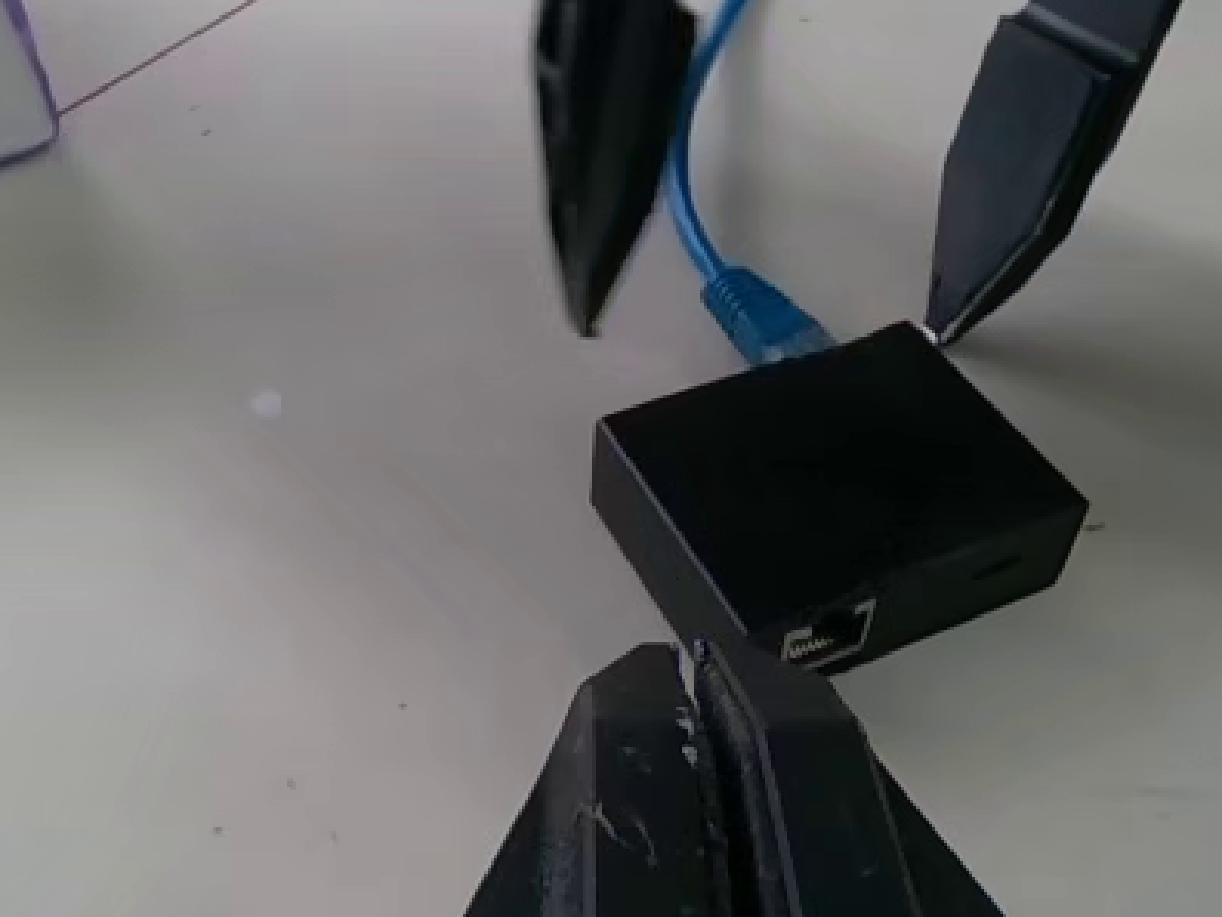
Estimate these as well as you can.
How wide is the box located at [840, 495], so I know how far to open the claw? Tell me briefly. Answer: 5.7 cm wide.
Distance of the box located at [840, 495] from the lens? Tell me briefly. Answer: Somewhere near 16.5 cm.
